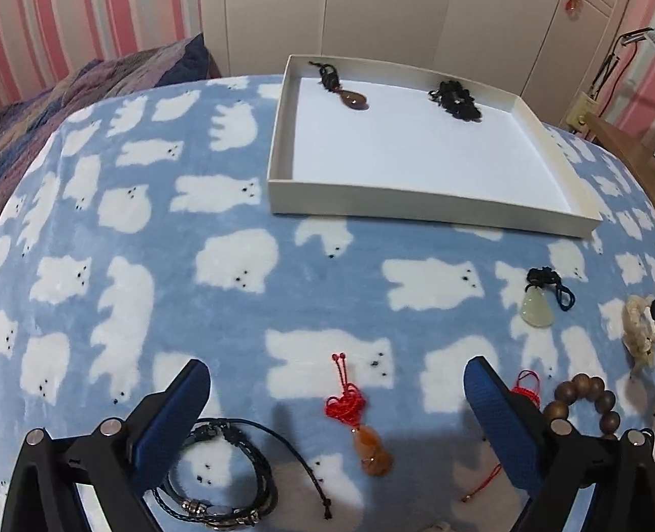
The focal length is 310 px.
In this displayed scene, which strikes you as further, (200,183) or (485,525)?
(200,183)

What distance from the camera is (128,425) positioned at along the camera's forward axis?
0.211 ft

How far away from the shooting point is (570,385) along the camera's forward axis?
16.4 cm

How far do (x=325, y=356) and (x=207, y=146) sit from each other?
21.9cm

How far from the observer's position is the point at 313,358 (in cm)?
18.0

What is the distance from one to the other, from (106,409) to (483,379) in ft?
0.677

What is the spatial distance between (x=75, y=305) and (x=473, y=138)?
1.391ft

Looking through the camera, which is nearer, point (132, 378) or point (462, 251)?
point (132, 378)

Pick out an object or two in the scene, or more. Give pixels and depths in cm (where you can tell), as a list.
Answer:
- dark braided bracelet [225,479]
- thin red cord [526,390]
- wooden bead bracelet [590,402]
- red-knot pendant [367,433]: 15.4 cm

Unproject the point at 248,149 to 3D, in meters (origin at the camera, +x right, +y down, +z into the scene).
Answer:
(-0.073, -0.108, 0.269)

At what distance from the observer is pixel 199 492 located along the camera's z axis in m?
0.130

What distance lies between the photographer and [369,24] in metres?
0.795

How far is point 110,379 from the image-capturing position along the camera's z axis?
0.509ft

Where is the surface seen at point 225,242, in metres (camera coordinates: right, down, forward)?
(-0.073, -0.017, 0.216)

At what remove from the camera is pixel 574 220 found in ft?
0.758

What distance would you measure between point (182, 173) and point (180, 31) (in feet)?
5.198

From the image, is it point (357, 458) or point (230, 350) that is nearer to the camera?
point (357, 458)

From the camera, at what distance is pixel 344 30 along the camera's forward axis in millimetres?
815
